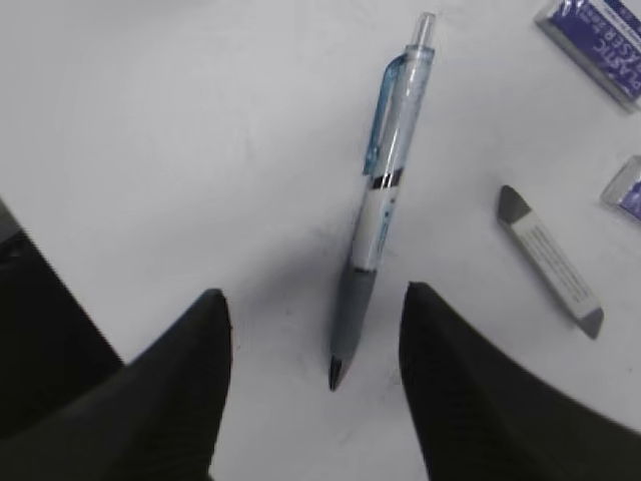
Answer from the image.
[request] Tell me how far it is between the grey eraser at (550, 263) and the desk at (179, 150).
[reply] The distance is about 14.1 centimeters.
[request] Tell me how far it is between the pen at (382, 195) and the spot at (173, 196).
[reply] The distance is about 7.7 centimeters.
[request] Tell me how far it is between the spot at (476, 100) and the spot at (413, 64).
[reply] The distance is about 2.6 centimeters.
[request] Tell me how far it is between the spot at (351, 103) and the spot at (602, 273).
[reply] The distance is about 11.2 centimeters.
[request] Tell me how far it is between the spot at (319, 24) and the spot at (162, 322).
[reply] The distance is about 12.8 centimeters.
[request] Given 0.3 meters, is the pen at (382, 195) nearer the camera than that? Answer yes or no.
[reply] yes
